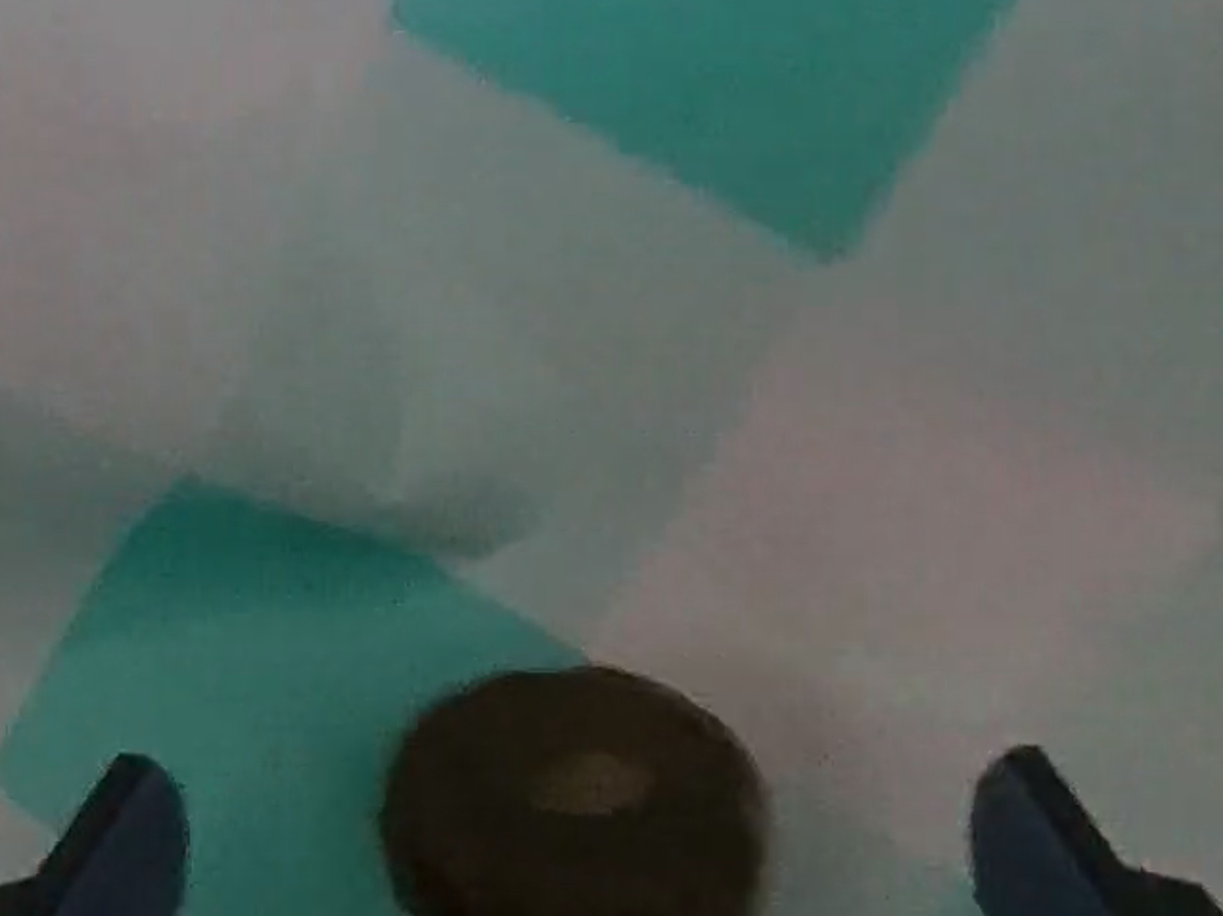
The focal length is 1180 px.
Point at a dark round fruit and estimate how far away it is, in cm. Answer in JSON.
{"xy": [572, 832], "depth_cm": 11.5}
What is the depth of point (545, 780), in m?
0.118
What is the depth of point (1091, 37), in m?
0.101
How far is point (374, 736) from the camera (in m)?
0.138
